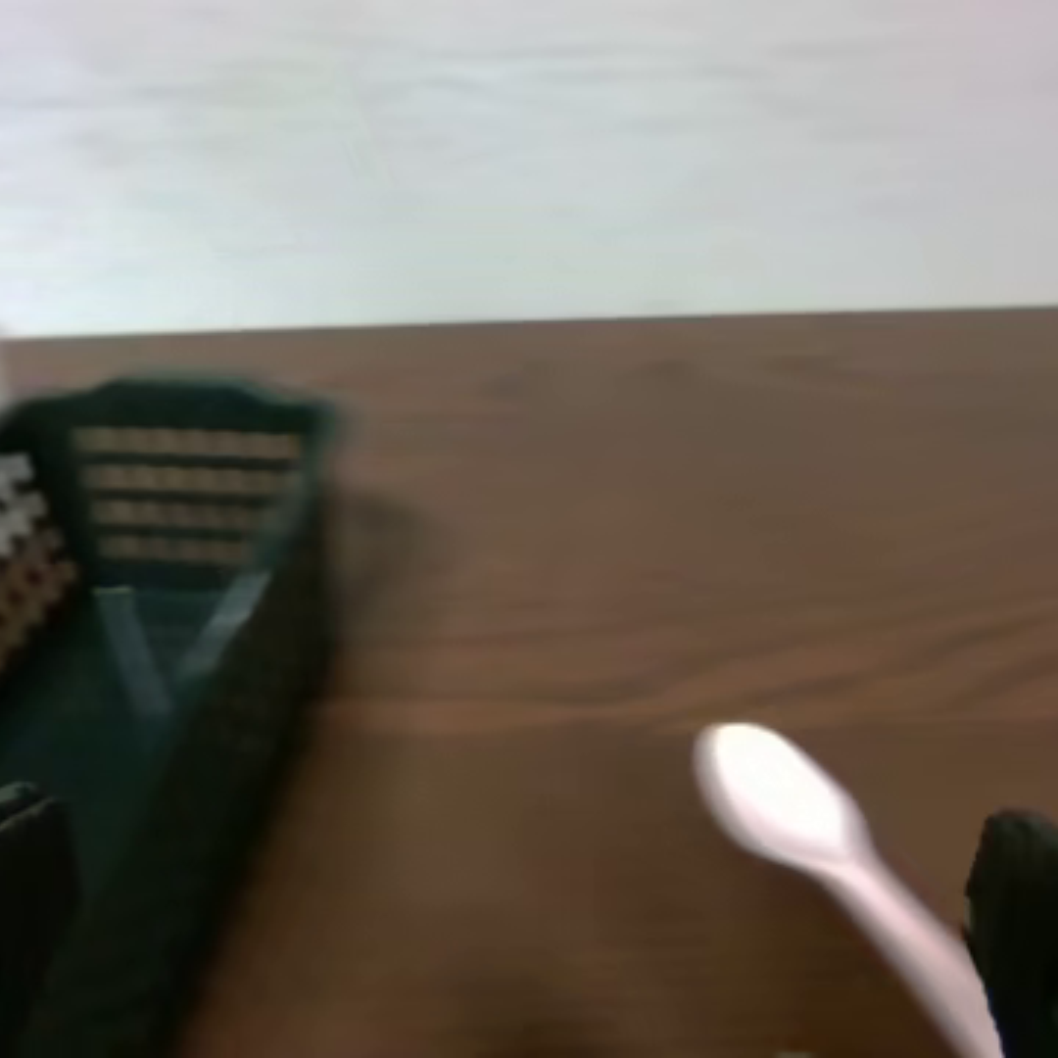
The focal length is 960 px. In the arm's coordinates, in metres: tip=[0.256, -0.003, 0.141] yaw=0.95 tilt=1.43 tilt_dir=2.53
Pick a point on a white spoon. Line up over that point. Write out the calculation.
White spoon: at (789, 812)
Where the gripper would land: below the picture
Offset right in the picture ≈ 0.067 m
Offset up in the picture ≈ 0.126 m
Picture right, in the arm's axes = (cos(yaw), sin(yaw)) = (cos(0.95), sin(0.95)) = (0.582, 0.813)
Picture up, in the arm's axes = (-sin(yaw), cos(yaw)) = (-0.813, 0.582)
Move = offset right × picture right + offset up × picture up = 0.067 × (0.582, 0.813) + 0.126 × (-0.813, 0.582) = (-0.063, 0.128) m
Goal = tip + move = (0.256, -0.003) + (-0.063, 0.128) = (0.193, 0.125) m
Distance to move = √((-0.063)² + 0.128²) = 0.143 m
Lined up already (within 0.02 m)? 0.143 ≥ 0.02, so no
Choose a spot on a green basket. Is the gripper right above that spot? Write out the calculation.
Green basket: at (63, 633)
Where the gripper would land: below the picture
Offset right in the picture ≈ -0.183 m
Offset up in the picture ≈ 0.217 m
Picture right, in the arm's axes = (cos(yaw), sin(yaw)) = (cos(0.95), sin(0.95)) = (0.582, 0.813)
Picture up, in the arm's axes = (-sin(yaw), cos(yaw)) = (-0.813, 0.582)
Move = offset right × picture right + offset up × picture up = -0.183 × (0.582, 0.813) + 0.217 × (-0.813, 0.582) = (-0.283, -0.022) m
Goal = tip + move = (0.256, -0.003) + (-0.283, -0.022) = (-0.027, -0.025) m
Distance to move = √((-0.283)² + (-0.022)²) = 0.284 m
Lined up (within 0.02 m)? 0.284 ≥ 0.02, so no
